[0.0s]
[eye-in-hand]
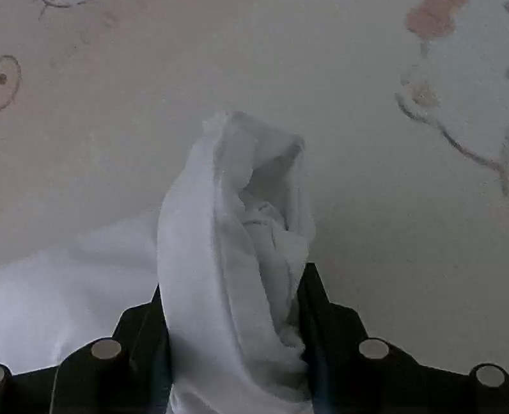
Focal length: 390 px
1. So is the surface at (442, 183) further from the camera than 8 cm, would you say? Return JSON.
{"estimate": true}
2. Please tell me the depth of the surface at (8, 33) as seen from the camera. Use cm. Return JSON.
{"estimate_cm": 39.3}
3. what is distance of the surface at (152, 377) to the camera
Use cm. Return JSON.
{"estimate_cm": 7.8}
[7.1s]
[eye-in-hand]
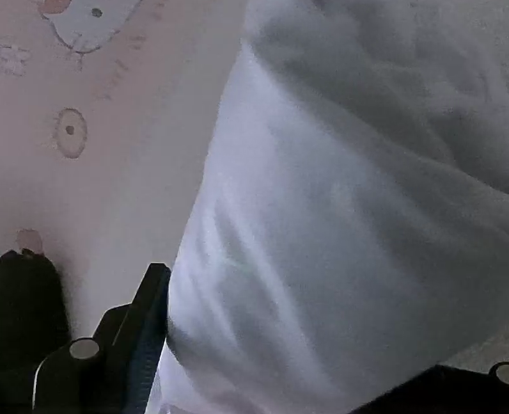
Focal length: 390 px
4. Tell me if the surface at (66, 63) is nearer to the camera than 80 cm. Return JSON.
{"estimate": true}
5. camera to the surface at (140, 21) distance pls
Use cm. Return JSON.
{"estimate_cm": 43.8}
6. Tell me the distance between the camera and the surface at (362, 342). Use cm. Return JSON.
{"estimate_cm": 7.2}
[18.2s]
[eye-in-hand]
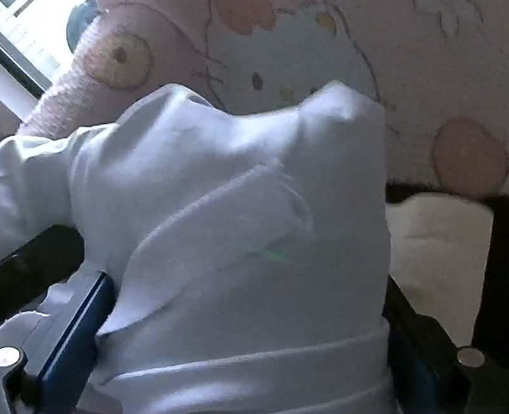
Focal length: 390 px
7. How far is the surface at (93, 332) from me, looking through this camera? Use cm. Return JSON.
{"estimate_cm": 9.9}
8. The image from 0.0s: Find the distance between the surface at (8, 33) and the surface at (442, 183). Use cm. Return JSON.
{"estimate_cm": 50.0}
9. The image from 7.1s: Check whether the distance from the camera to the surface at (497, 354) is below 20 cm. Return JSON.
{"estimate": true}
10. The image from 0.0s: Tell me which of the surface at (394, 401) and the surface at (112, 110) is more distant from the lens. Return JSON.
{"estimate": "surface at (112, 110)"}
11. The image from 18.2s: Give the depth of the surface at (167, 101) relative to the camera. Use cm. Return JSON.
{"estimate_cm": 11.5}
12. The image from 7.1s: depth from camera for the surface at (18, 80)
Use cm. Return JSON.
{"estimate_cm": 49.0}
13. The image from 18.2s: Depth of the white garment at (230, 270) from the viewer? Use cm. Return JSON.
{"estimate_cm": 9.2}
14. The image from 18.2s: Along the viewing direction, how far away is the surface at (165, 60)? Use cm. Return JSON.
{"estimate_cm": 34.2}
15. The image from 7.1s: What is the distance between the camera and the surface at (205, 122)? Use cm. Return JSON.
{"estimate_cm": 32.0}
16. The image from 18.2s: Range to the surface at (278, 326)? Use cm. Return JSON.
{"estimate_cm": 9.0}
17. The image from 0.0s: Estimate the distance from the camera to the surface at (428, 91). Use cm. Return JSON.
{"estimate_cm": 17.7}
